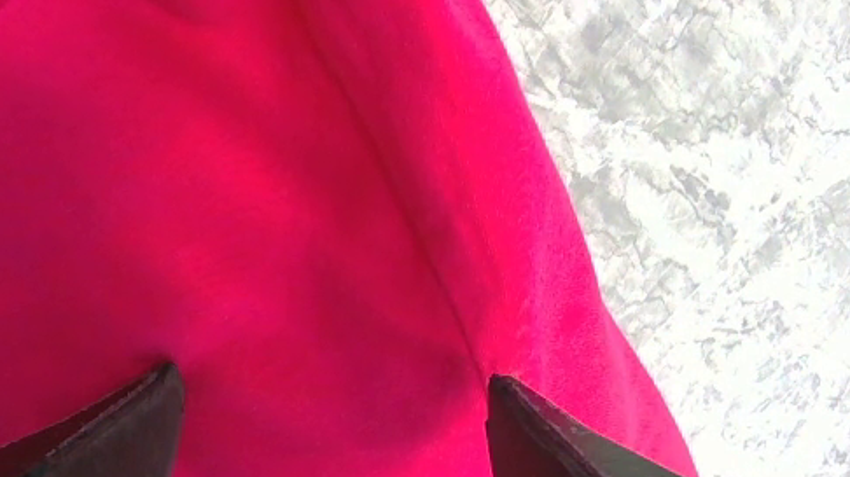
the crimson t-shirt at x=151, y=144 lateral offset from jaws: Left by 3 centimeters.
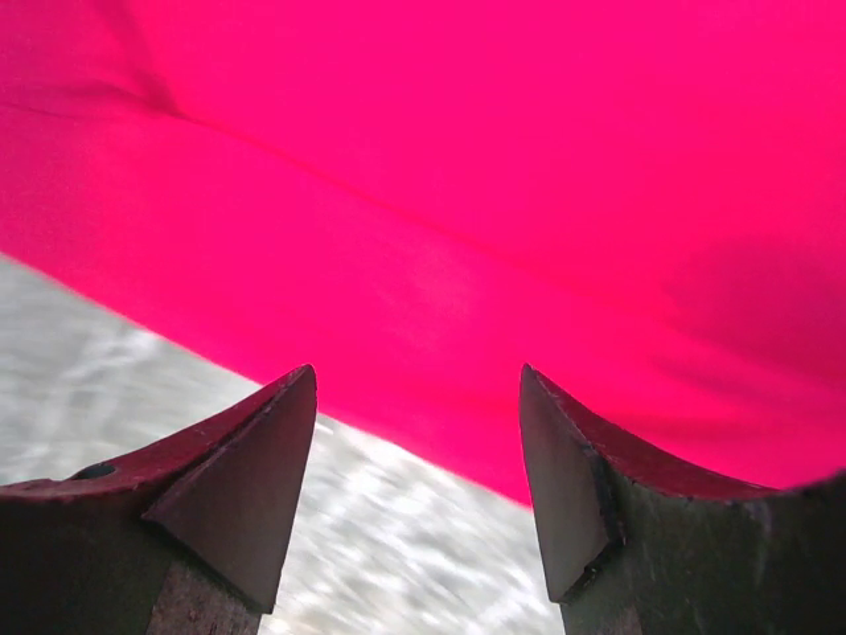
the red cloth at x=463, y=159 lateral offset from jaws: Right by 2 centimeters.
